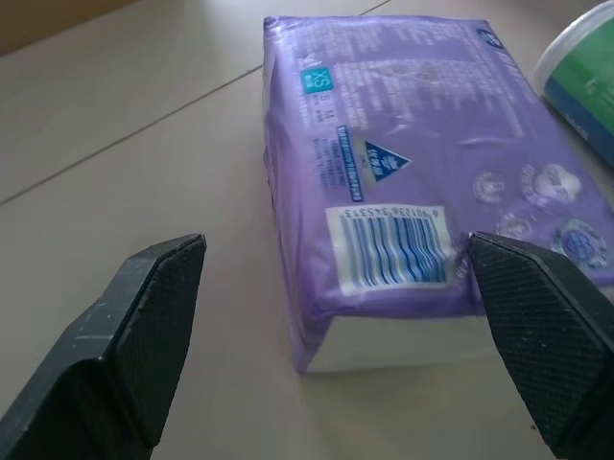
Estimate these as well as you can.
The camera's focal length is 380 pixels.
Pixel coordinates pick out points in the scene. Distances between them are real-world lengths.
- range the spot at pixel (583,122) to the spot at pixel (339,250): 190 mm
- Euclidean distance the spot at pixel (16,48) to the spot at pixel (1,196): 108 mm
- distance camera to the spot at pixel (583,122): 201 mm
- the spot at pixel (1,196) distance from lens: 177 mm
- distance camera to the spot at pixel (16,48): 223 mm
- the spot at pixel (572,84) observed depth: 200 mm
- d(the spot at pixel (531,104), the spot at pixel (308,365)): 114 mm
